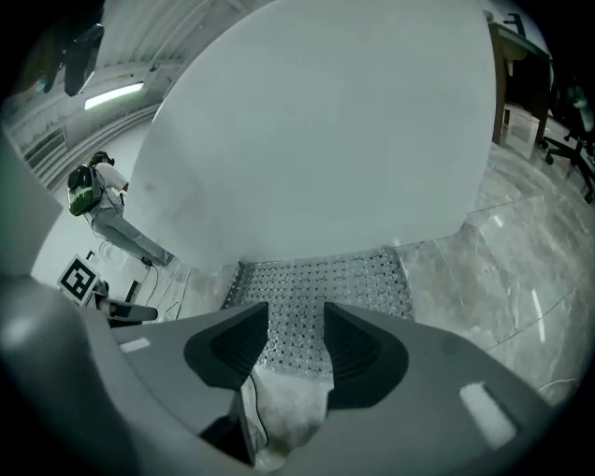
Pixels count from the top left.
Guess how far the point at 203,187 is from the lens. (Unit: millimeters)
approximately 291 mm

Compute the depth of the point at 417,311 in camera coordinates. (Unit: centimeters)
approximately 25.8 cm

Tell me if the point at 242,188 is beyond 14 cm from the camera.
yes

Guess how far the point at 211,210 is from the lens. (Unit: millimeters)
approximately 358 mm

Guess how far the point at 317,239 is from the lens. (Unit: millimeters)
approximately 407 mm

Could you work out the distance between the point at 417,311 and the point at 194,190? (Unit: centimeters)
approximately 62.6 cm

